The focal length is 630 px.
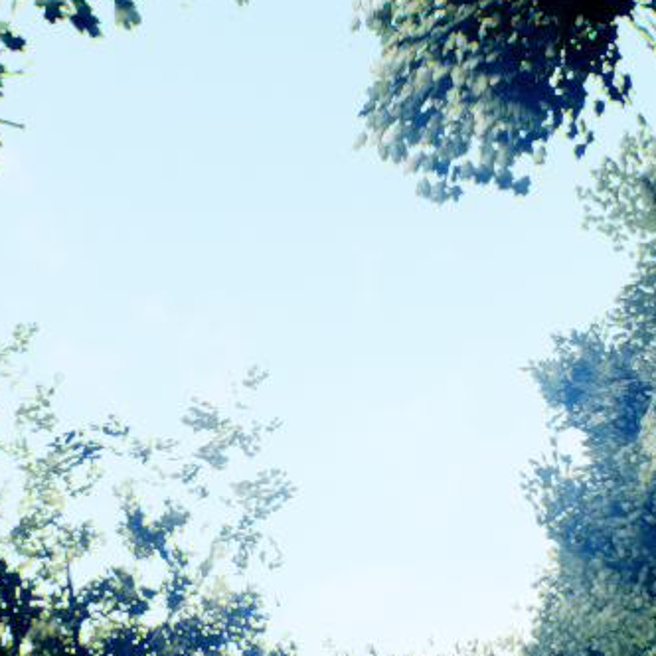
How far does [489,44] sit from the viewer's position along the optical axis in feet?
26.9

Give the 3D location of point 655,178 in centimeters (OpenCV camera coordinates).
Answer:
(1188, -519, 2305)

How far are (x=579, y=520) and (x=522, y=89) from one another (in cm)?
1598

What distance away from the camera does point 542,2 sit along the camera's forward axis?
784 cm

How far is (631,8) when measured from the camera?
6654 mm

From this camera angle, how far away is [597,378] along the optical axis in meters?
26.1

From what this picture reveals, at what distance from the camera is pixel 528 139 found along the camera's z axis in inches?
331

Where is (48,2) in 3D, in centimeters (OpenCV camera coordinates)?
(-325, -371, 860)

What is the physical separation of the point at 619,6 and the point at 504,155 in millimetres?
1956

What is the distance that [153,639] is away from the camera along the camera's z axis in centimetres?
1780

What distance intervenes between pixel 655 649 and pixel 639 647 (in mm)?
827

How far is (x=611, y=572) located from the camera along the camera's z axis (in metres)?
19.3

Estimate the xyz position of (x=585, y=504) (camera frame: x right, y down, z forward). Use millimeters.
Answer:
(8907, 6139, 20360)

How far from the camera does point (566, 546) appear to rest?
18717 millimetres

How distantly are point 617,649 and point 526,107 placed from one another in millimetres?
19656

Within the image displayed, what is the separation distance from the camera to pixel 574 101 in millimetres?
8019
